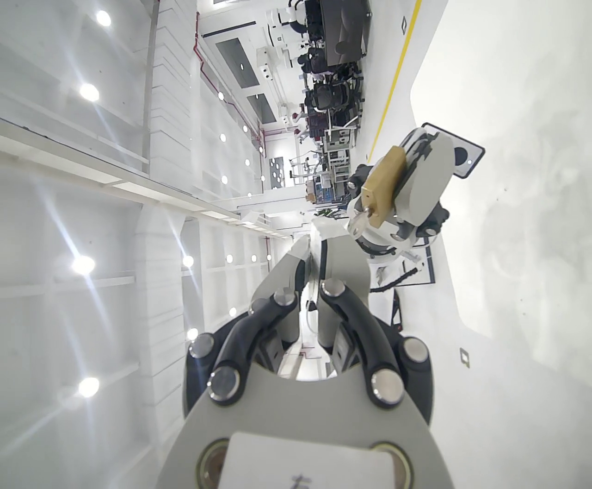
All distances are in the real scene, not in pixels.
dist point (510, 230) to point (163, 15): 6.2m.
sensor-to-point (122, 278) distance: 3.3m.
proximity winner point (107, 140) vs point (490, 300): Point (490, 300).
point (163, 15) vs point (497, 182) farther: Point (163, 15).
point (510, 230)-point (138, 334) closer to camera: Point (510, 230).
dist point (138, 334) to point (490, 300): 4.5m.
